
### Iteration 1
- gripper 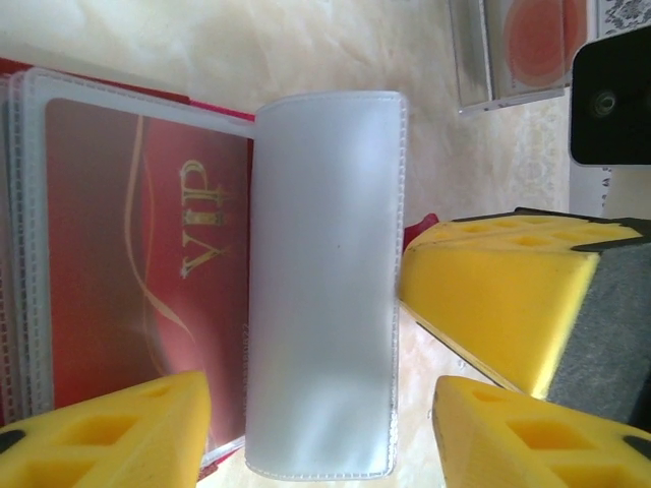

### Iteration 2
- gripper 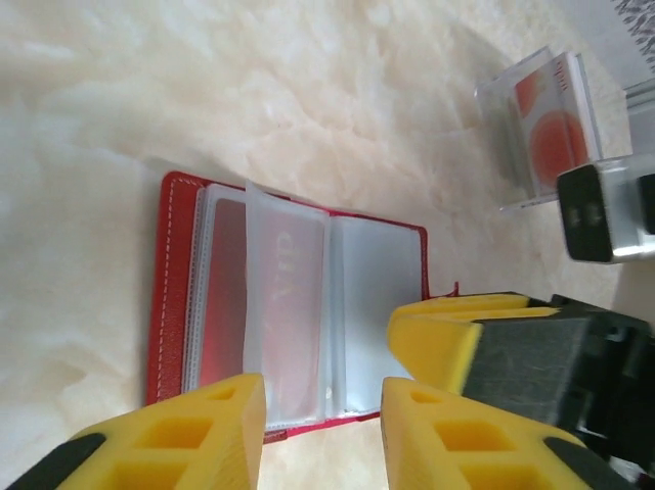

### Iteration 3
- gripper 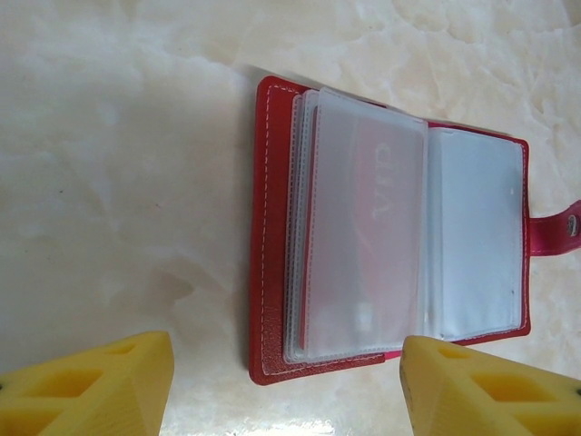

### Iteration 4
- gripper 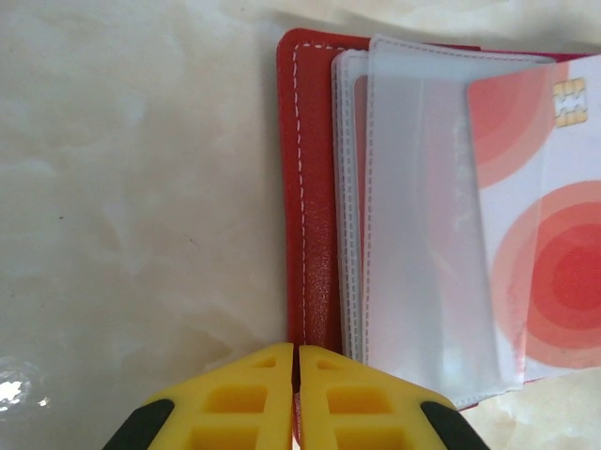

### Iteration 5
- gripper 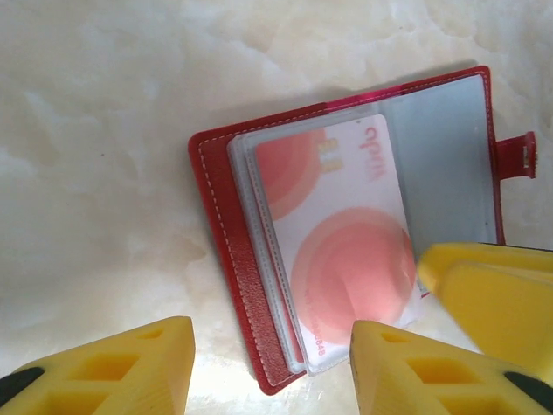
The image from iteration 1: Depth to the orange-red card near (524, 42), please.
approx. 0.220 m
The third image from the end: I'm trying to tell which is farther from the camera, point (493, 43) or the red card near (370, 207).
point (493, 43)
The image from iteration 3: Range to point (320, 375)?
approx. 0.135 m
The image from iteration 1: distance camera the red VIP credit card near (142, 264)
approx. 0.092 m
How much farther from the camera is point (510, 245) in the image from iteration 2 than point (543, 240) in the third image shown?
0.142 m
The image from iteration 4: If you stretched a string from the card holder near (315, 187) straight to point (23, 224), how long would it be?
approx. 0.062 m
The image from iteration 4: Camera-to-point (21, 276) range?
approx. 0.073 m
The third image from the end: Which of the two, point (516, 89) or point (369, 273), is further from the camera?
point (516, 89)
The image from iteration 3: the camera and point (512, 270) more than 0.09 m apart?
yes
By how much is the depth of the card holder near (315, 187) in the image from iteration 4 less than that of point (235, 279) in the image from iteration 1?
0.022 m
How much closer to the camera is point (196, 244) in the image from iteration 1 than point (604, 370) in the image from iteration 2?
0.036 m
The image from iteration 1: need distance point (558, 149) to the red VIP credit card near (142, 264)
approx. 0.589 m
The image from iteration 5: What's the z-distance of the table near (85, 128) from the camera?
approx. 0.104 m
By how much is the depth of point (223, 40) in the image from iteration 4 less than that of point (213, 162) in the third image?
0.040 m
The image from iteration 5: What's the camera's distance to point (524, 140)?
approx. 0.167 m
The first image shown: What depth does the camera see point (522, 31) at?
approx. 0.220 m
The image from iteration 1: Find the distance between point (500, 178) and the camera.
approx. 0.338 m
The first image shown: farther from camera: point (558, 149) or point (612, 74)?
point (558, 149)
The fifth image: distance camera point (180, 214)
approx. 0.119 m
